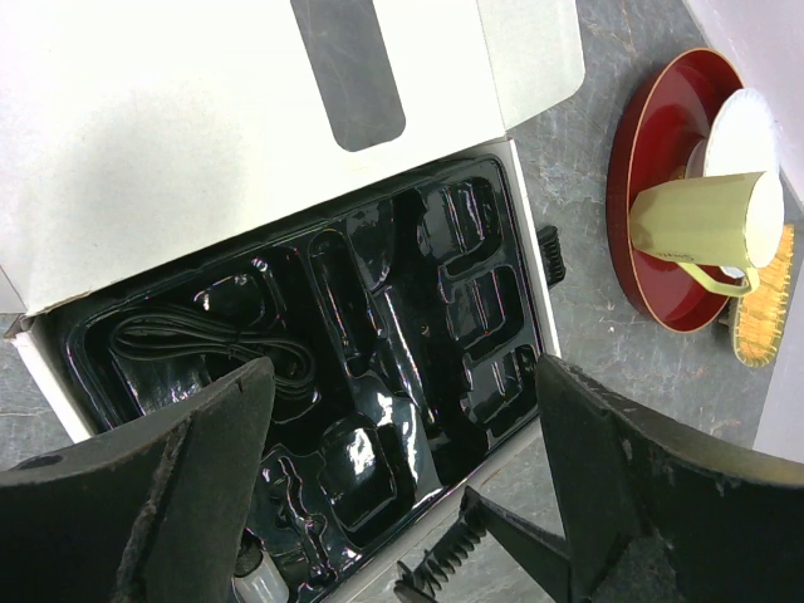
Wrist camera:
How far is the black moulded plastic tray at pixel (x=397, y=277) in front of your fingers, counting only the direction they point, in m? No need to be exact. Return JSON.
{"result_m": 0.12}
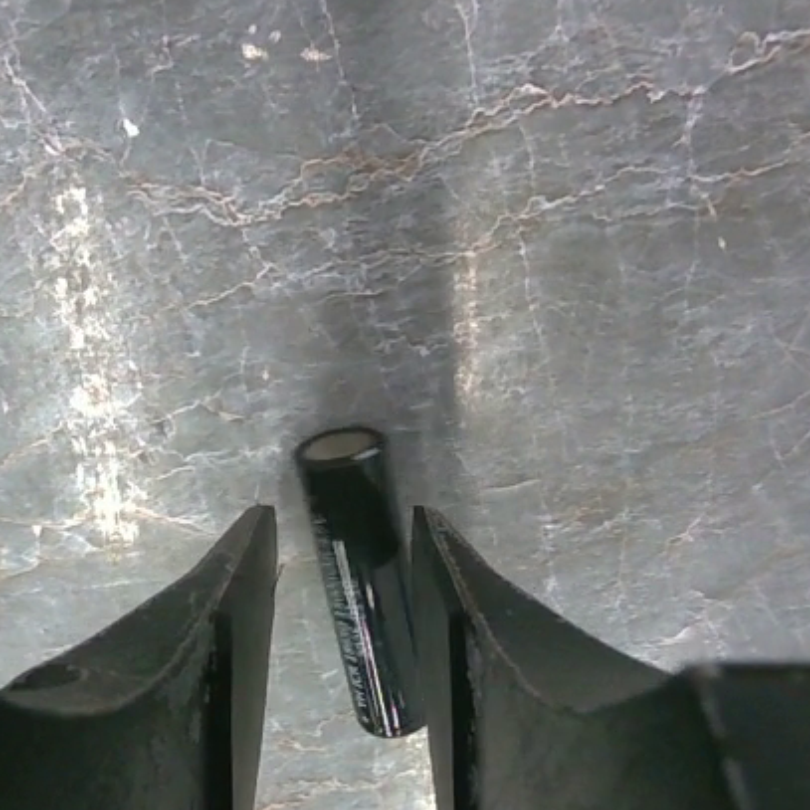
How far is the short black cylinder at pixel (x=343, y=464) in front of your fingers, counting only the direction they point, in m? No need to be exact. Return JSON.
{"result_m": 0.01}
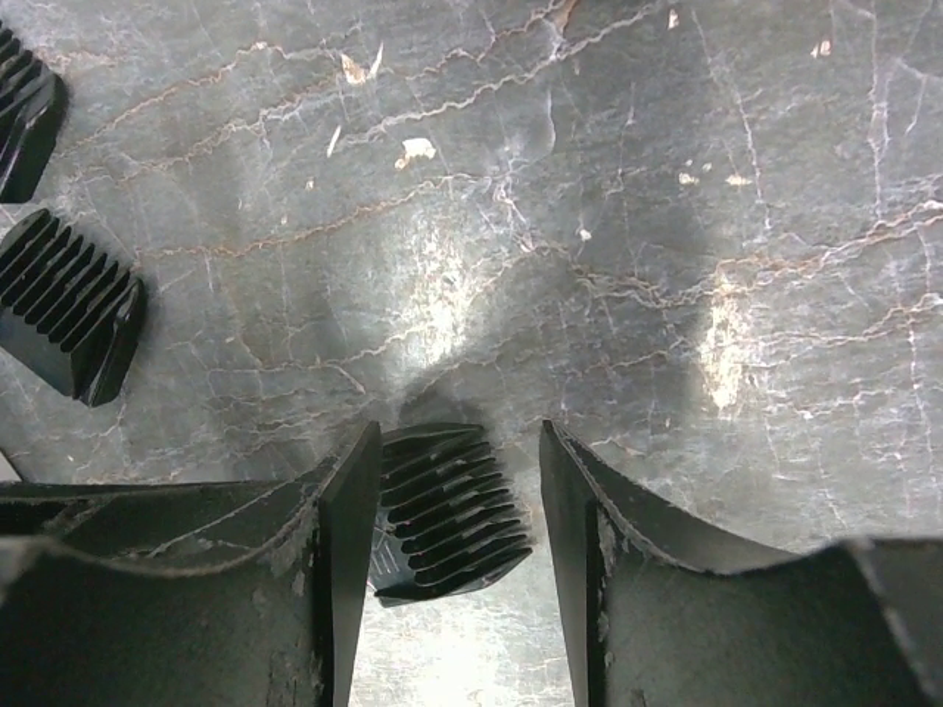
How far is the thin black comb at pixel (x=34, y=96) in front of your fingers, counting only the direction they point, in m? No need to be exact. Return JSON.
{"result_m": 0.08}
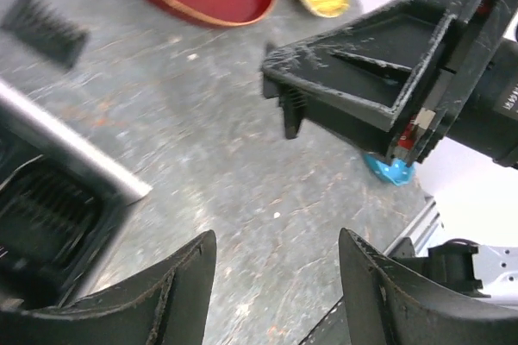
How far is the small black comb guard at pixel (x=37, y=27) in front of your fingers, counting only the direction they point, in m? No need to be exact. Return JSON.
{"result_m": 0.18}
